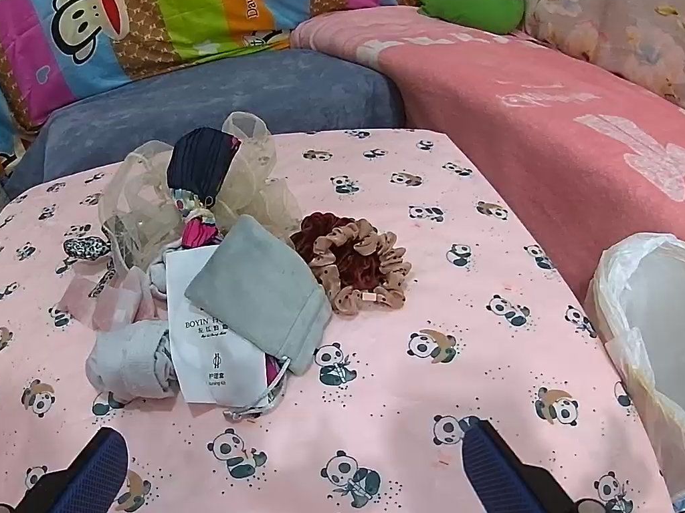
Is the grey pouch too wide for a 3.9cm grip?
yes
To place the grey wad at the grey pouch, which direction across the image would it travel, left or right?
right
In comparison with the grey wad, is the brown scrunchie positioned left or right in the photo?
right
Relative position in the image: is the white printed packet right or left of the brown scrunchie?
left
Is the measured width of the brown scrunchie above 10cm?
no
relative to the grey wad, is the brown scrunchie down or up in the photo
up
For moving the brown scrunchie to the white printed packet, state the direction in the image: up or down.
down
